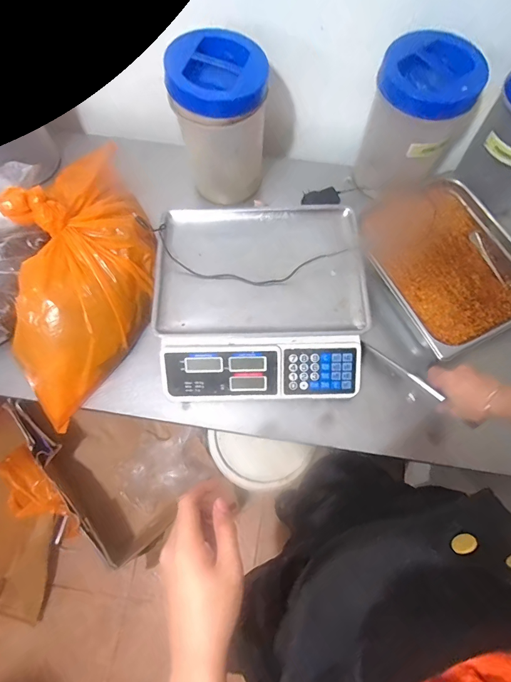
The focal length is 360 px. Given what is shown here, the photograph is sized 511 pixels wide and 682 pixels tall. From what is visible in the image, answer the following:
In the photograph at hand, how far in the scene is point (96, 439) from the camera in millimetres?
1196

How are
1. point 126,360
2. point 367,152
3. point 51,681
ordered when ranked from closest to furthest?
point 126,360
point 367,152
point 51,681

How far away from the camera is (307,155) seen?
2.613 feet

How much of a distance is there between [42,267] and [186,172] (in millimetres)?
416

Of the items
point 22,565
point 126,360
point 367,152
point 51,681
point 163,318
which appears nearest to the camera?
point 163,318

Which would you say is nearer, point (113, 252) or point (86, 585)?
point (113, 252)

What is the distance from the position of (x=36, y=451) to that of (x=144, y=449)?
1.057 ft

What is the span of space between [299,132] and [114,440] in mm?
1057

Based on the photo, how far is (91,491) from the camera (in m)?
1.167

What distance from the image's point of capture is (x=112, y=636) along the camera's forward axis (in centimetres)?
117.6

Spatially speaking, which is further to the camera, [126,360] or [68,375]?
[126,360]

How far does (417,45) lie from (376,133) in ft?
0.469

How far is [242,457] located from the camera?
1014 mm

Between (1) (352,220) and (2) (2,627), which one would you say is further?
(2) (2,627)

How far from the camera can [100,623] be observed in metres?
1.191

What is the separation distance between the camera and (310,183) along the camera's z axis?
0.815 metres

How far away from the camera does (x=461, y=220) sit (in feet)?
2.335

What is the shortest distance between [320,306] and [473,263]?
0.337 metres

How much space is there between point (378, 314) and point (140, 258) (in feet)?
1.511

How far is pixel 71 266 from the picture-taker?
1.909ft

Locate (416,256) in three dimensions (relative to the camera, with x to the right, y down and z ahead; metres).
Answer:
(0.298, -0.157, 0.675)

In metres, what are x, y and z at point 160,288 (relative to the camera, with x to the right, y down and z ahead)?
(-0.154, -0.085, 0.590)

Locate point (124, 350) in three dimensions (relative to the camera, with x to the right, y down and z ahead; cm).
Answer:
(-22.9, 1.6, 63.5)
